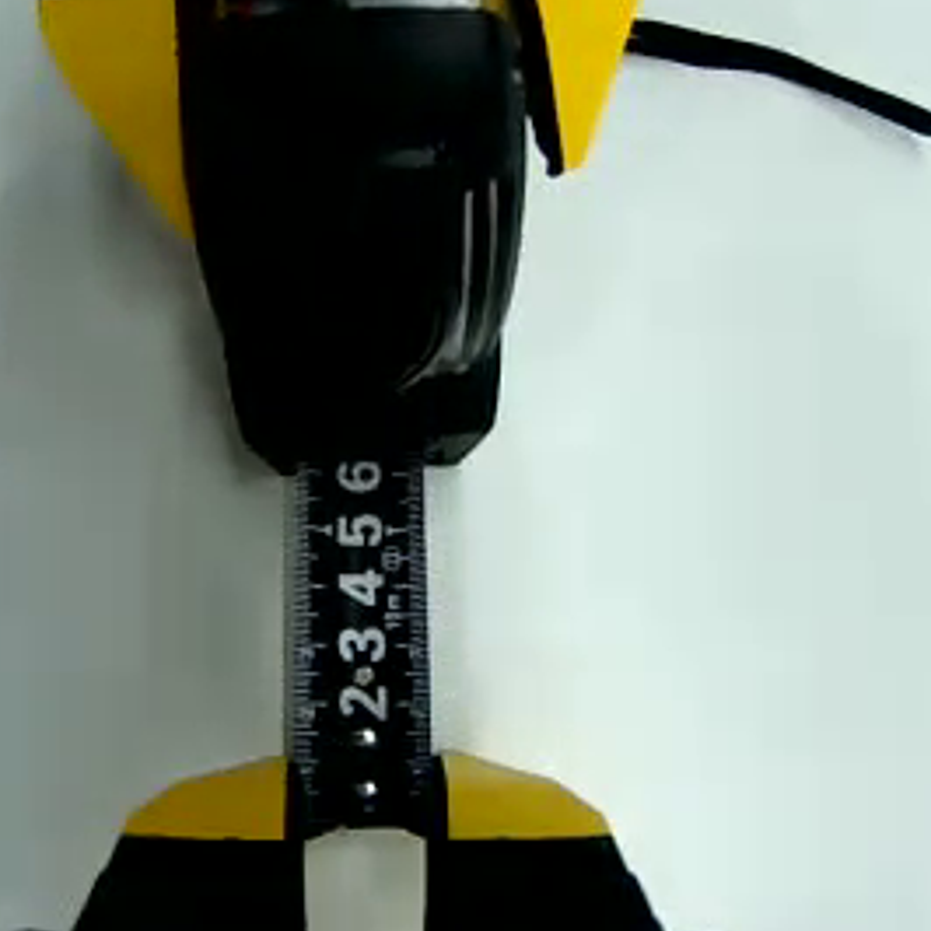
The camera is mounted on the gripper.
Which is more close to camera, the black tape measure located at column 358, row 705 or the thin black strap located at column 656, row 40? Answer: The black tape measure
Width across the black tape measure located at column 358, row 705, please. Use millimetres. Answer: Approximately 23 millimetres
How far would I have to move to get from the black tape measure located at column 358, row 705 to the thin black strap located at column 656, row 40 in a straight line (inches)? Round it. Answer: Approximately 7 inches
